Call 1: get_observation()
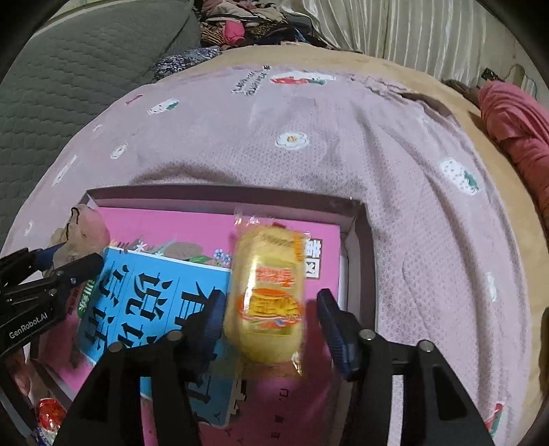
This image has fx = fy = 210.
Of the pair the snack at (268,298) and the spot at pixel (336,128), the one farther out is the spot at pixel (336,128).
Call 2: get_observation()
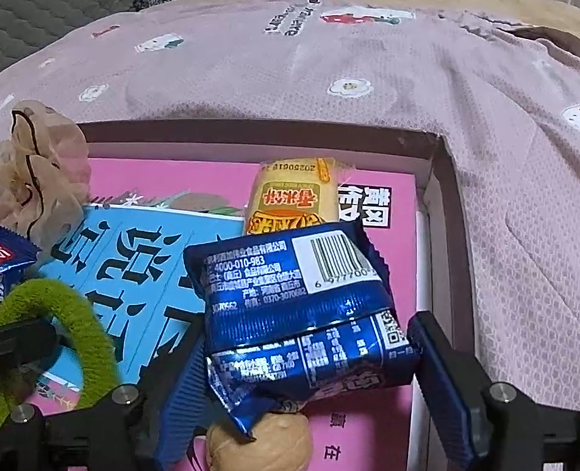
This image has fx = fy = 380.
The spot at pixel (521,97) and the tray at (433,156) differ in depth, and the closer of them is the tray at (433,156).
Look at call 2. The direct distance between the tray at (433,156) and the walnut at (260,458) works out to 177 mm.
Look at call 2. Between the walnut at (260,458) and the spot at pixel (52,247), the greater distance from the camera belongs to the spot at pixel (52,247).
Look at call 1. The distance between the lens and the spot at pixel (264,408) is 101 mm.
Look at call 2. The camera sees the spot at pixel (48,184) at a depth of 186 mm.
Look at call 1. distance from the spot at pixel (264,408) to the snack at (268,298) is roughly 76 mm
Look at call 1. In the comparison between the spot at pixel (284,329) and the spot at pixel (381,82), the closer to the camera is the spot at pixel (284,329).
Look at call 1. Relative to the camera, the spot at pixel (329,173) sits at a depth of 184 mm.
